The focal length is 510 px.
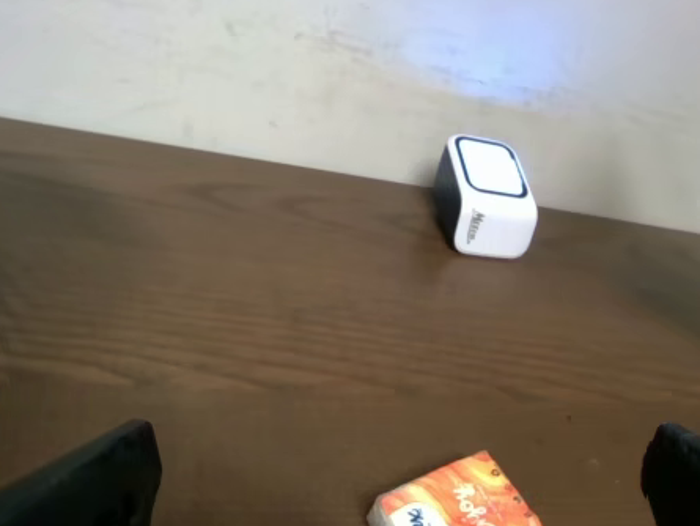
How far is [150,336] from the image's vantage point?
334 mm

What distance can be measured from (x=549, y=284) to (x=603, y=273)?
9.5cm

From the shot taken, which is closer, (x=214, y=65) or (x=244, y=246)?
(x=244, y=246)

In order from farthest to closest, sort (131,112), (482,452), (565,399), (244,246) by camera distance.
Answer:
(131,112) → (244,246) → (565,399) → (482,452)

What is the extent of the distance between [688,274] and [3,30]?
2.561 feet

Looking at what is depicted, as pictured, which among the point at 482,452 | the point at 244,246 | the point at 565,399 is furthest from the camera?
the point at 244,246

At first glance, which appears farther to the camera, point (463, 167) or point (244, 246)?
point (463, 167)

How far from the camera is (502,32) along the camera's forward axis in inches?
21.14

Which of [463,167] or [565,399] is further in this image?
[463,167]

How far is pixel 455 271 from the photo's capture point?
483 mm

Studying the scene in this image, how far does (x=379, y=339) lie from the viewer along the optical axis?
379 millimetres

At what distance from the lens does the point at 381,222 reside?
0.529 meters

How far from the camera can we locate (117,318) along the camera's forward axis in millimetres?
341

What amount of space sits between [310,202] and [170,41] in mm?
205

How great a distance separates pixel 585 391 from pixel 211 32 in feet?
1.556

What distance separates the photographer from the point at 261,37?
1.710 feet

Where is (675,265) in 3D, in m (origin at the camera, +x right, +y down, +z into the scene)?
(0.414, 0.003, 0.612)

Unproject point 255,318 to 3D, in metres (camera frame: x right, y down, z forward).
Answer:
(-0.066, 0.040, 0.369)

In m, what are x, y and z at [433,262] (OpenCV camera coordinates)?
(0.081, -0.001, 0.488)

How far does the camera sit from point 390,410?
324 mm

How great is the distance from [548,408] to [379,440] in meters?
0.134

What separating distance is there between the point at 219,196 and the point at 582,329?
0.362m

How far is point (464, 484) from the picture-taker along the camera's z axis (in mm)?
261
